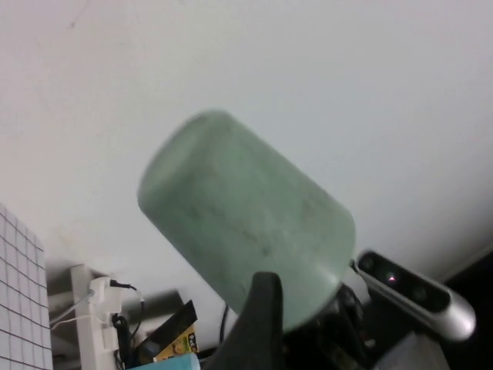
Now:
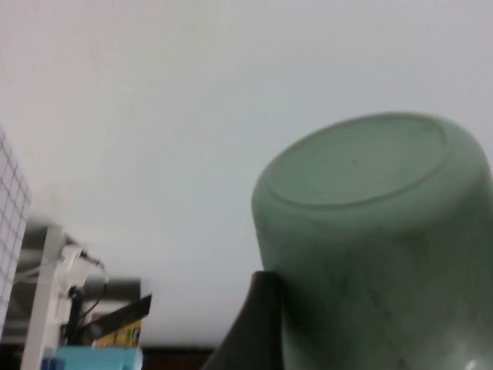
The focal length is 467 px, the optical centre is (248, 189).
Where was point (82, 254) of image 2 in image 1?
[112, 283]
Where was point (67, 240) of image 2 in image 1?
[93, 274]
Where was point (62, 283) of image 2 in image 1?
[100, 314]
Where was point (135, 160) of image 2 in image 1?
[123, 182]
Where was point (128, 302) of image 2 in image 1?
[172, 313]
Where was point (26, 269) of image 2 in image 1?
[62, 311]
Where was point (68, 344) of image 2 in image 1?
[127, 368]
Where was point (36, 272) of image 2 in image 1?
[72, 311]
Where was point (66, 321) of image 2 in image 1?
[117, 348]
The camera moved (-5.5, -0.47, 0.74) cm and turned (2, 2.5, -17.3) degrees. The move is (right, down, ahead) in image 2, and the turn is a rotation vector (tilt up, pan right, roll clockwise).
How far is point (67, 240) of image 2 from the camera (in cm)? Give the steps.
In image 1: (93, 274)
Lens distortion: small
With the camera's turn undone = (93, 274) rotated by (-2, -2.5, 17.3) degrees = (48, 238)
Disparity in x = 48 - 67 = -19 px
Pixels from centre = 48 - 248 = -200 px
Depth = (focal length × move right - pixels from centre × move ahead) / disparity = (467 × (-5.5) - (-200) × 0.74) / (-19) = (-2568.5 - (-148)) / (-19) = -2420.5 / (-19) = 127.4 cm
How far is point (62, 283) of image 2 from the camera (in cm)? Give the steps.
In image 1: (100, 314)
Lens distortion: small
With the camera's turn undone = (100, 314) rotated by (-2, -2.5, 17.3) degrees = (42, 279)
Disparity in x = 42 - 62 = -20 px
Pixels from centre = 42 - 248 = -206 px
Depth = (focal length × move right - pixels from centre × move ahead) / disparity = (467 × (-5.5) - (-206) × 0.74) / (-20) = (-2568.5 - (-152.44)) / (-20) = -2416.06 / (-20) = 120.8 cm
